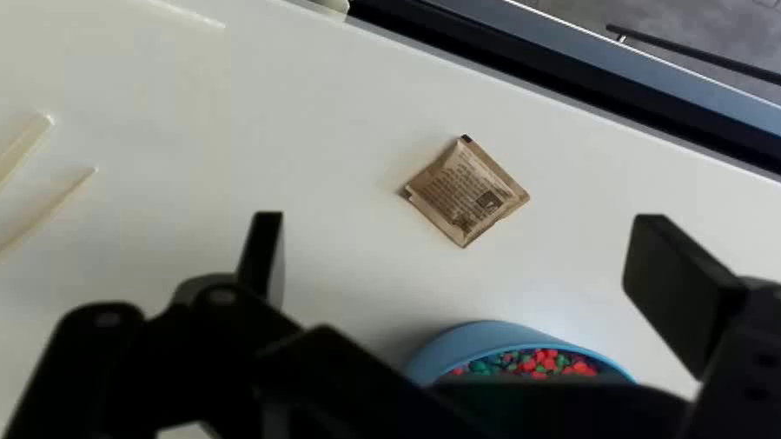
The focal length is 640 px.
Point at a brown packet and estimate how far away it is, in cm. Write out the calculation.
Position in the image: (465, 192)
Opposite edges: (435, 225), (495, 163)
Size in pixels = √((495 - 435)² + (225 - 163)²) = 86 px
Physical size ≈ 5.0 cm
Distance from the camera = focal length × physical size / size in pixels = 640 × 5.0 / 86 = 37.2 cm
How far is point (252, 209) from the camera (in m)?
0.37
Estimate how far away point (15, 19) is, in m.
0.32
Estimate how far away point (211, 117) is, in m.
0.35
